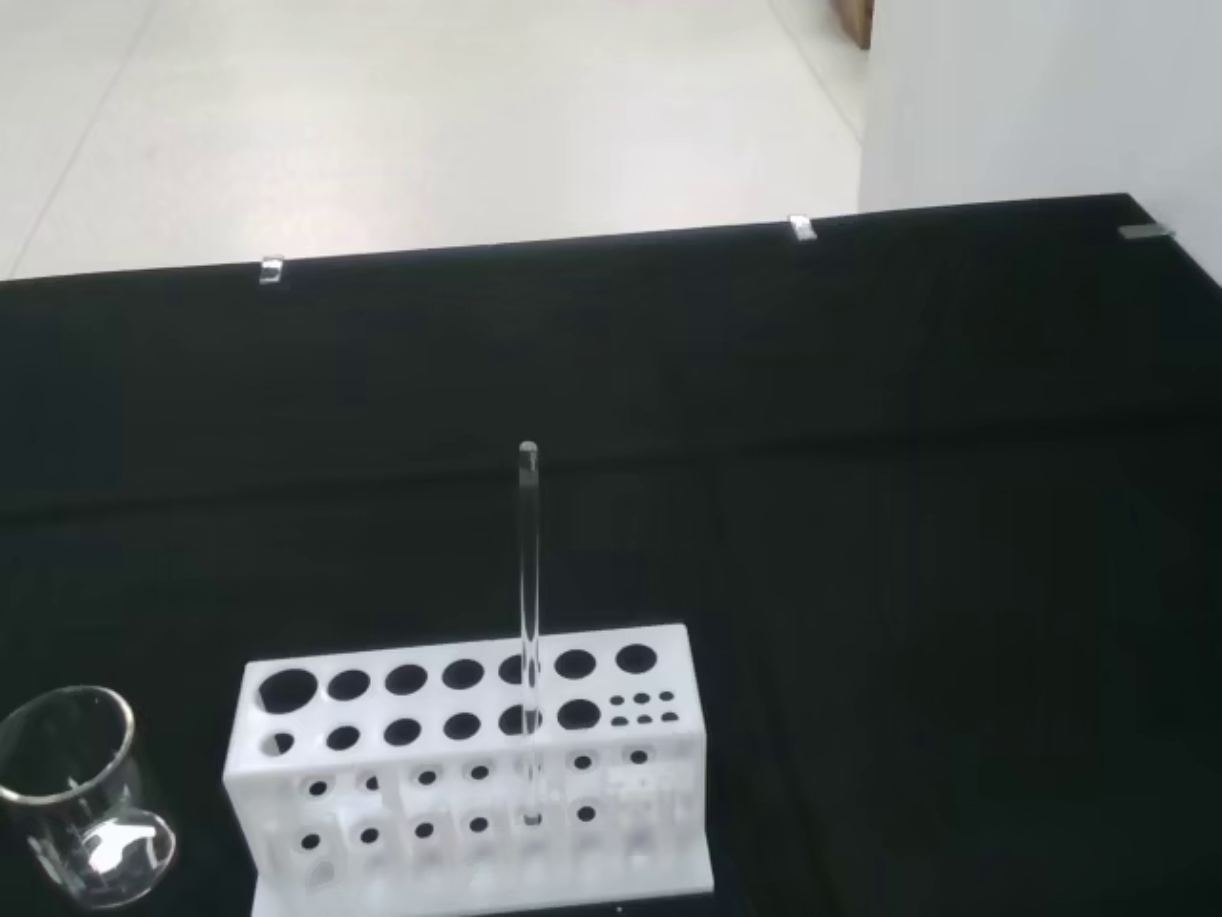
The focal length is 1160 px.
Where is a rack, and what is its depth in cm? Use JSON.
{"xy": [468, 784], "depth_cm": 59.7}
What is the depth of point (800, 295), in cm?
102.7
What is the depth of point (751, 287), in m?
1.040
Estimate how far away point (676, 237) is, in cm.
111.1
